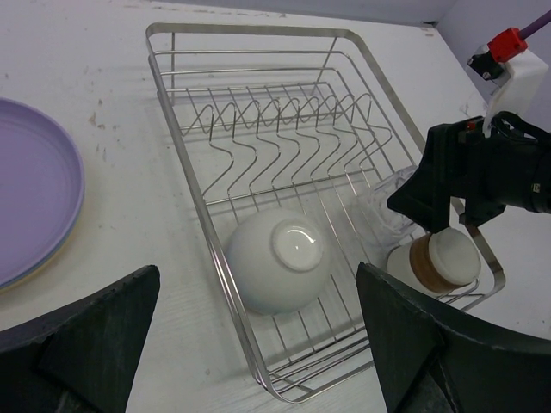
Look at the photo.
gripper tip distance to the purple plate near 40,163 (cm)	30.8
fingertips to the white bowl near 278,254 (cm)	16.8
